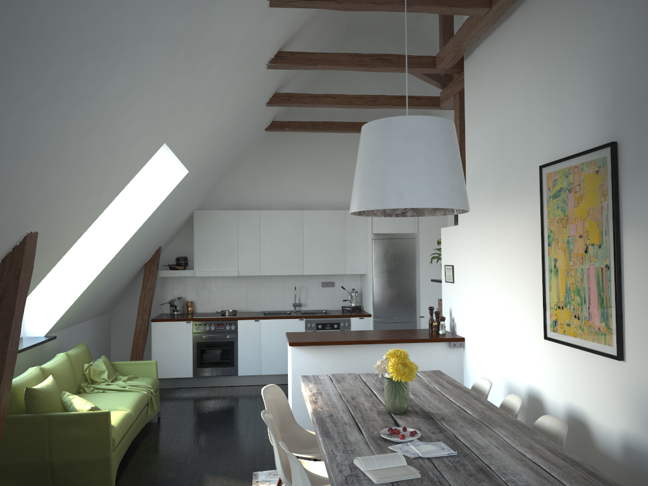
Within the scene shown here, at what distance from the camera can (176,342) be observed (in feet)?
24.1

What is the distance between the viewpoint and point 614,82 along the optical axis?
307 centimetres

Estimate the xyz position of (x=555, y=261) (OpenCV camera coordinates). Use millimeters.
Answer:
(1505, 121, 3642)

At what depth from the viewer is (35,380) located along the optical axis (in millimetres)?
4396

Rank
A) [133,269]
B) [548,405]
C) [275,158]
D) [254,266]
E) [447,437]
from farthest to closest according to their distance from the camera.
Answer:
[275,158], [254,266], [133,269], [548,405], [447,437]

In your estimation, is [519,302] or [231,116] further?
[231,116]

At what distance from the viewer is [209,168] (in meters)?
6.47

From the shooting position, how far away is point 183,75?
3.58m

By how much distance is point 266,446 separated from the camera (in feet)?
16.6

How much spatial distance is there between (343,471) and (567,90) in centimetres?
268

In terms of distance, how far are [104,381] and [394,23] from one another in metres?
5.57

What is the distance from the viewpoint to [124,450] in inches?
181

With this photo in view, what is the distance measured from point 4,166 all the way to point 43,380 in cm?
264

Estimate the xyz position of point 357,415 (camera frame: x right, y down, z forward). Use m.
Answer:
(0.19, 1.00, 3.24)

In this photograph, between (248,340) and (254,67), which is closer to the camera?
(254,67)

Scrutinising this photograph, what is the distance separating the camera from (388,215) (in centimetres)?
361

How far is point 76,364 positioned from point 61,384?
1.89ft

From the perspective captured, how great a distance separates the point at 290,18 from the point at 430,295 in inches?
171

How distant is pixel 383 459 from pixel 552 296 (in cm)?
187

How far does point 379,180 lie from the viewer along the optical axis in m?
3.03

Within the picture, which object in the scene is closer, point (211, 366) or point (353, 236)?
point (211, 366)

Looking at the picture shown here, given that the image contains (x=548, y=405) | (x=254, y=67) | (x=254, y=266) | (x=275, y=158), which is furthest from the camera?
(x=275, y=158)

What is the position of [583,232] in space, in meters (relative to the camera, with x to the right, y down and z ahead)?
(1.54, -0.06, 3.33)
